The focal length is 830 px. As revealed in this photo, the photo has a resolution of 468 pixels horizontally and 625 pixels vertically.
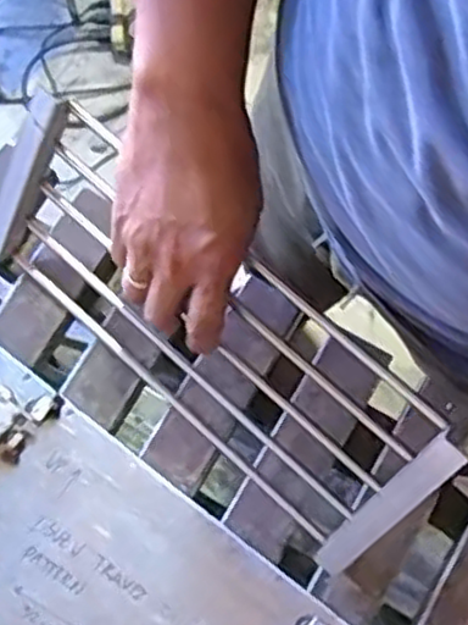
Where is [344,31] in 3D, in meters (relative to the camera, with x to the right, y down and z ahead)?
(0.052, -0.132, 0.398)

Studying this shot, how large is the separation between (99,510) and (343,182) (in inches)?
11.96

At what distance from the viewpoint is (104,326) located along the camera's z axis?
2.074 feet

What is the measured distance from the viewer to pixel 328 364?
62.0 centimetres

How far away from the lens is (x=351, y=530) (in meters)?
0.544

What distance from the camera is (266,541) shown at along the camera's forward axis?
23.15 inches

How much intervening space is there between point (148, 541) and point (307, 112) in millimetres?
322

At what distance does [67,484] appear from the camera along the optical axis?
1.946ft

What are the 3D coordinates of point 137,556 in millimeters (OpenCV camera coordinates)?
(-69, 174, 582)

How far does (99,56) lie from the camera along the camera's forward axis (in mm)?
1615

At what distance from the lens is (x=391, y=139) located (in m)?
0.389

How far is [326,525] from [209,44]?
33.5cm

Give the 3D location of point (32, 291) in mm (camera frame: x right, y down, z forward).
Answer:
(-157, -16, 637)

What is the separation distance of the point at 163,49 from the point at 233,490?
31.6cm

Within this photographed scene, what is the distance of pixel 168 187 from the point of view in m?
0.476

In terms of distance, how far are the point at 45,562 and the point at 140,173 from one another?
0.286 meters

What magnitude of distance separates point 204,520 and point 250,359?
123mm

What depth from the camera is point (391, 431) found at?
61.0 centimetres
